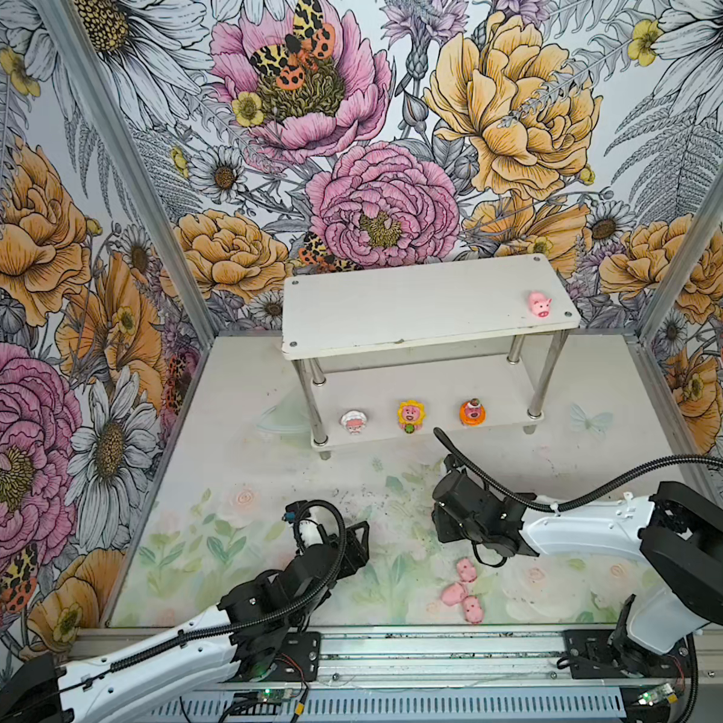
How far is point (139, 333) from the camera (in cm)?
94.6
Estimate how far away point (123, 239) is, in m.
0.896
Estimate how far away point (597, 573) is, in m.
0.843
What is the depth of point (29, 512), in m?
0.673
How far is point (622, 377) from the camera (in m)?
1.152
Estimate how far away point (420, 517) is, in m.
0.907
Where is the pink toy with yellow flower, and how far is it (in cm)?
(411, 414), 93.1 cm
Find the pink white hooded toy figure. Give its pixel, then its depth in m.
(353, 420), 0.909 m
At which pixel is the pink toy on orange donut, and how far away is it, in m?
(473, 413), 0.935 m
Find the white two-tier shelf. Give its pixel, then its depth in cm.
(472, 347), 121.1 cm
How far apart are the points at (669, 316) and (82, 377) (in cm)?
130.5
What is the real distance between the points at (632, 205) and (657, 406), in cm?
47.3
